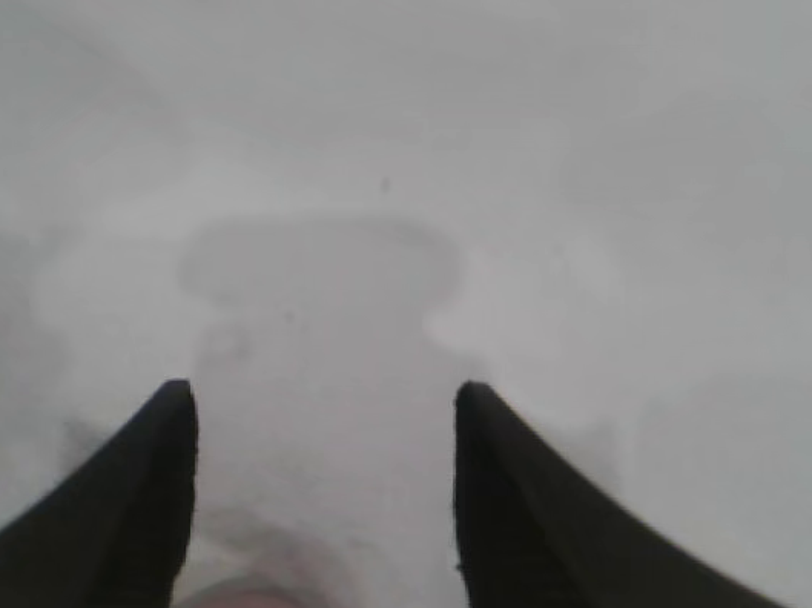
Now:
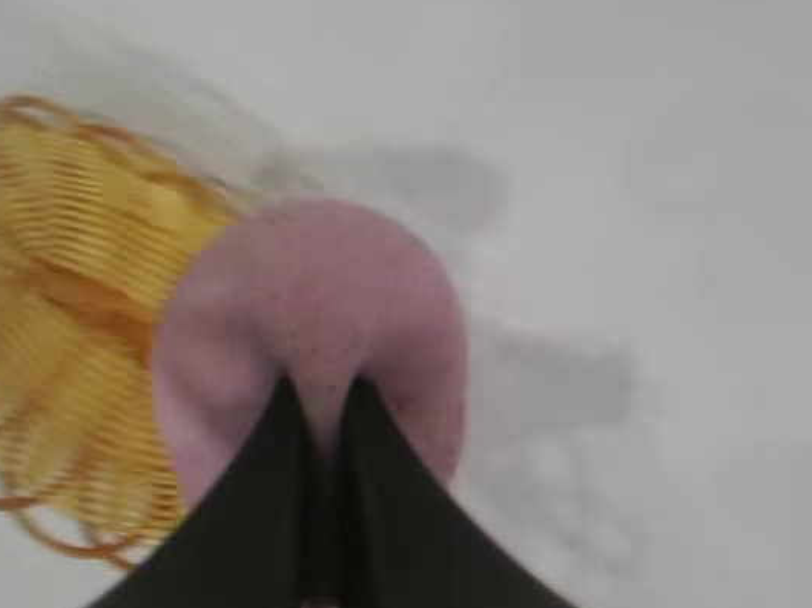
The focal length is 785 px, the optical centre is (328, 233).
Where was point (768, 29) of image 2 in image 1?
[353, 162]
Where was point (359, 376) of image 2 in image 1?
moved
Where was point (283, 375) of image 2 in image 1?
moved
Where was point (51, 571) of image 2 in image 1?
out of view
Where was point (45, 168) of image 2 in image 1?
out of view
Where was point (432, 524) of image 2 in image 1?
on the gripper
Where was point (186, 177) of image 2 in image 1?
out of view
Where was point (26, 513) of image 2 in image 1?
out of view
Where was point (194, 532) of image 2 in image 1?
on the gripper
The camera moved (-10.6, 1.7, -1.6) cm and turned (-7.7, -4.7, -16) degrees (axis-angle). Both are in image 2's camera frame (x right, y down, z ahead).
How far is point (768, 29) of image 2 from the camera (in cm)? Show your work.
Same point in image 1: (353, 162)
Lens distortion: small
With the camera's turn undone = (353, 162) rotated by (7.7, 4.7, 16) degrees = (452, 73)
Shift in x = 452 - 768 = -316 px
Pixels from centre = 452 - 328 = 124 px
Depth = (focal length * move right - pixels from centre * move ahead) / shift = (785 * (-10.6) - 124 * (-1.6)) / (-316) = (-8321 - (-198.4)) / (-316) = -8122.6 / (-316) = 25.7 cm
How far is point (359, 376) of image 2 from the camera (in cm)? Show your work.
Same point in image 1: it moved, so can't triangulate
Depth by eye: about 11.9 cm
